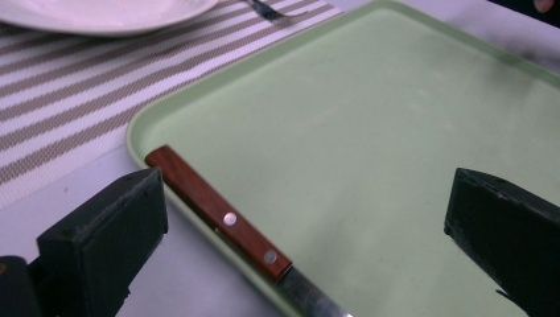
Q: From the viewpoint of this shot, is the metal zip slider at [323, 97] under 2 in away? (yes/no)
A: Not in frame.
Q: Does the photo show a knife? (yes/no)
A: Yes.
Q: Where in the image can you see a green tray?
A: [370, 132]
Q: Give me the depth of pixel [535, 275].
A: Around 2.5 in.
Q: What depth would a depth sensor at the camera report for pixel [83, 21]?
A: Around 9.4 in.
